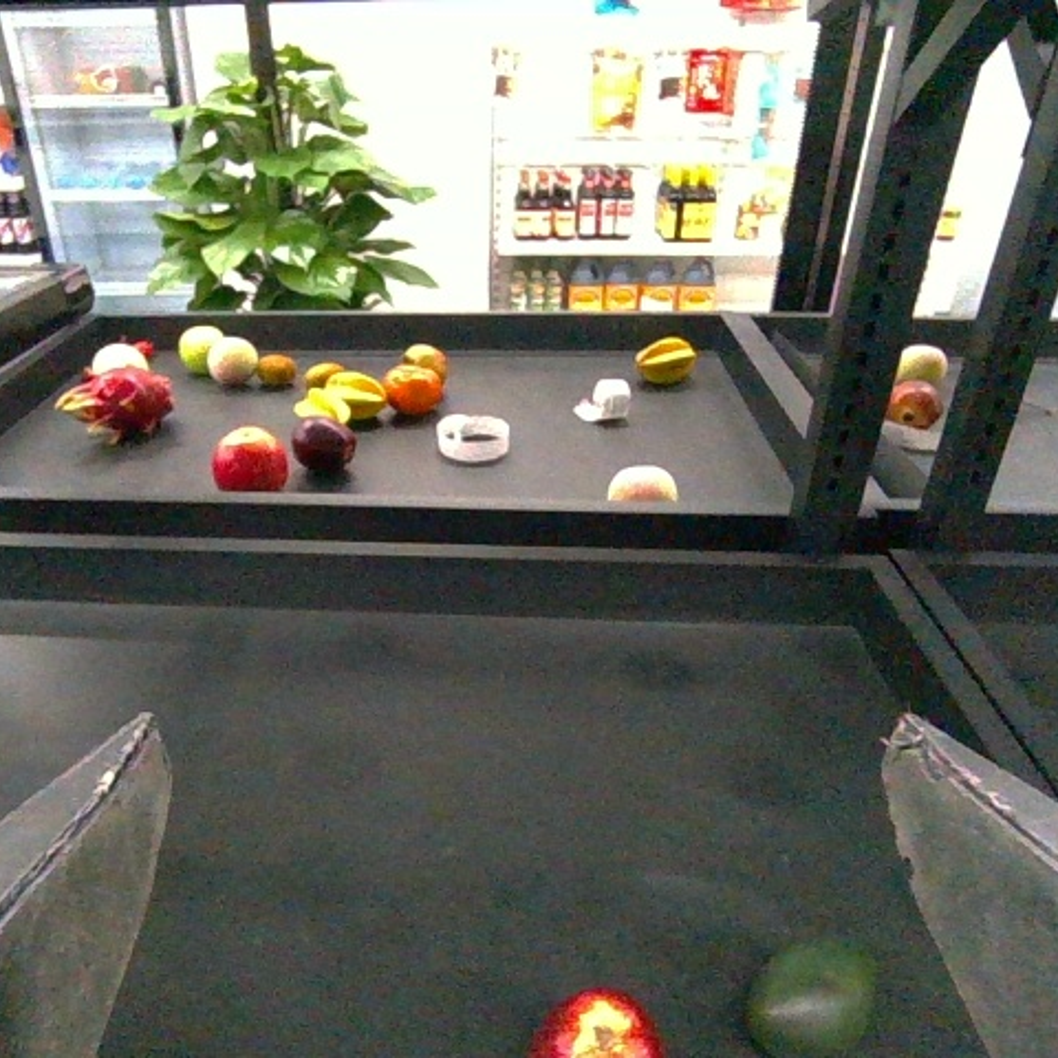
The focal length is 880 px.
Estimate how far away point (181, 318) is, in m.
1.618
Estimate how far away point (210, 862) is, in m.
0.632
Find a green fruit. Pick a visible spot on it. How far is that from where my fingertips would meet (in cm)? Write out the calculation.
Where the fingertips would meet: at (504, 736), depth: about 10.0 cm
Green fruit: at (812, 997), depth: about 47.6 cm
Ahead = object depth - fingertip depth = 47.6 - 10.0 = 37.6 cm
Right of the fingertips: about 19.8 cm
Down from the fingertips: about 22.8 cm
Total distance = sqrt(ahead^2 + right^2 + down^2) = sqrt(37.6^2 + 19.8^2 + 22.8^2) = 48.2 cm
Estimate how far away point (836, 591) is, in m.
0.829
